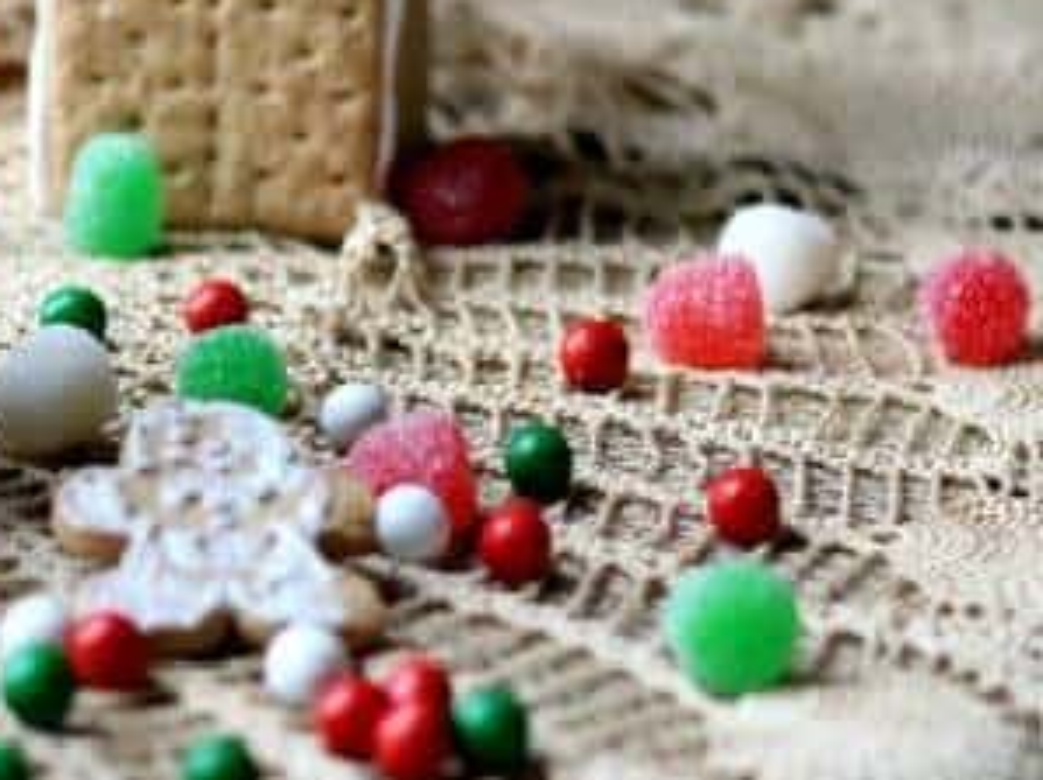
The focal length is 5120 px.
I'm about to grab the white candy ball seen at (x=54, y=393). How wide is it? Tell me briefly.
Probably around 2.1cm.
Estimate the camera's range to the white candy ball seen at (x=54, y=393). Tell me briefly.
Close to 77.0cm.
